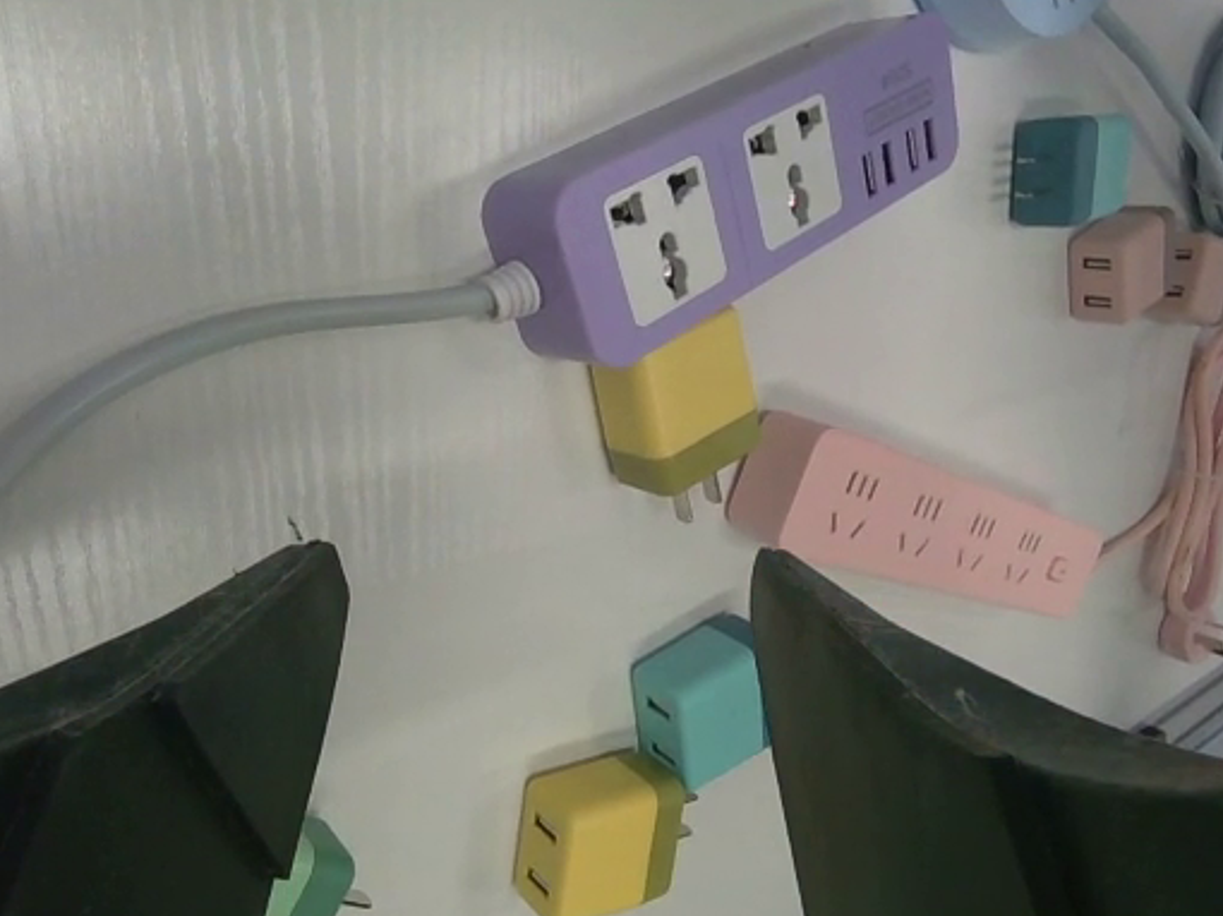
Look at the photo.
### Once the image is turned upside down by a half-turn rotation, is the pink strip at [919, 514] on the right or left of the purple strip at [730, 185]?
Left

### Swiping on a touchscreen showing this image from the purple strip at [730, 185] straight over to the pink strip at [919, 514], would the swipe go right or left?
Right

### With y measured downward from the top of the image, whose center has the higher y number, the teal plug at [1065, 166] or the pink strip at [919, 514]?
The pink strip

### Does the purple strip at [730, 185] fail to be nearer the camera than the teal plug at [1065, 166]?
No

